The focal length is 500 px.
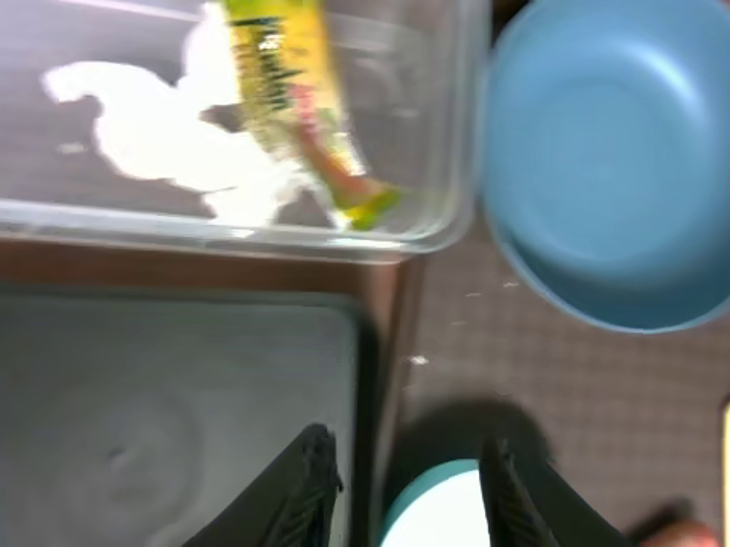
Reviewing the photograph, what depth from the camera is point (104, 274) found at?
274 mm

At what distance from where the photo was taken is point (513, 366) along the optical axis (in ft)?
0.982

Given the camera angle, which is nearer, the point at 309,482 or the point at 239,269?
the point at 309,482

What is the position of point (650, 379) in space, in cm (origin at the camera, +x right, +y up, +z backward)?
(18.8, -7.0, -31.0)

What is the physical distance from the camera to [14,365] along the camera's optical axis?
268mm

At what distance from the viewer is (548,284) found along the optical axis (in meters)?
0.281

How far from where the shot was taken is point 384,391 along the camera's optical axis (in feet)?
0.948

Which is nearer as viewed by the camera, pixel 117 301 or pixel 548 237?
pixel 117 301

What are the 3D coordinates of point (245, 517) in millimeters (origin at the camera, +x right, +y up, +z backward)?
(-15, -30, -62)

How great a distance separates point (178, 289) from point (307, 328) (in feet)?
0.240

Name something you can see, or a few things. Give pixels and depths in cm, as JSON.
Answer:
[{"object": "black tray", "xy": [113, 426], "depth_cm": 27.3}]

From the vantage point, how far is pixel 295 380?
11.19 inches

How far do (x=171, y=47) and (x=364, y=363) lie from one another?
20.6 cm

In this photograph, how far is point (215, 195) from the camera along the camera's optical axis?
9.94 inches

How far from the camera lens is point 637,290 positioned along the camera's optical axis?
29.3cm

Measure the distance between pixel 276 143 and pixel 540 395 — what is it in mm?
215

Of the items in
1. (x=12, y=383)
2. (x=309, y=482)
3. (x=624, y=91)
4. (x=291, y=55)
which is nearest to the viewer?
(x=309, y=482)

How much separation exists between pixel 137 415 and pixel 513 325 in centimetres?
22.0
